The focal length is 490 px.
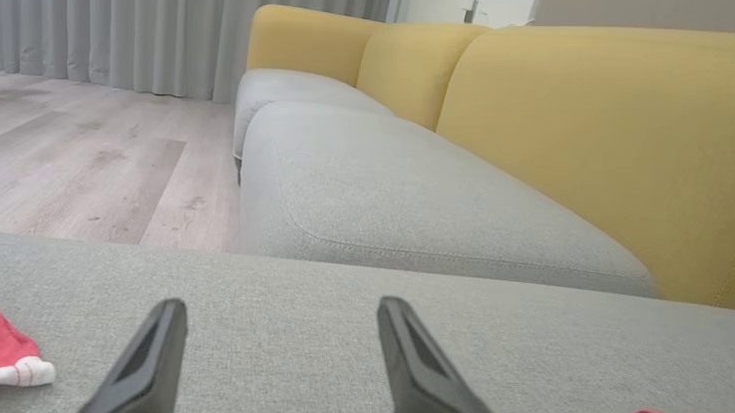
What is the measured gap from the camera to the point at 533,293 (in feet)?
1.51

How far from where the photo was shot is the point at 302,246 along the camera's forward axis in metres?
0.61

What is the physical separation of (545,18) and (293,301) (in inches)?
70.06

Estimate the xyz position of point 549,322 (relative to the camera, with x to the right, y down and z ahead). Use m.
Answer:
(0.140, 0.091, 0.399)

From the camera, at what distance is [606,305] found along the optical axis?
0.49 meters

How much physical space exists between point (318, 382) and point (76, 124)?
2.36m

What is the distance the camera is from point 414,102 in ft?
6.31

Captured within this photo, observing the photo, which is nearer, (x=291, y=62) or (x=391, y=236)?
(x=391, y=236)

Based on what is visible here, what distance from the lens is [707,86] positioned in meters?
0.83

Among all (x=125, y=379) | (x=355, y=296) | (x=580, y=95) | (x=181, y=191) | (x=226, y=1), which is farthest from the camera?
(x=226, y=1)

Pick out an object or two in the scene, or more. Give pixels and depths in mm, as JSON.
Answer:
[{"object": "yellow backrest", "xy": [690, 143], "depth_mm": 829}]

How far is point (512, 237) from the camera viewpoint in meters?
0.70

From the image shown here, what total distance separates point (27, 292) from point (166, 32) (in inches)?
135.81

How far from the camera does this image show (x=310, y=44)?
9.030 ft

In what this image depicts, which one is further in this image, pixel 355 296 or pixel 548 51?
pixel 548 51

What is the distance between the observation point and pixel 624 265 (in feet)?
2.45

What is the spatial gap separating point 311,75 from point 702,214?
199.7cm

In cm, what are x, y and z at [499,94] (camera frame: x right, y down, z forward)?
(33.6, -28.3, 140.3)
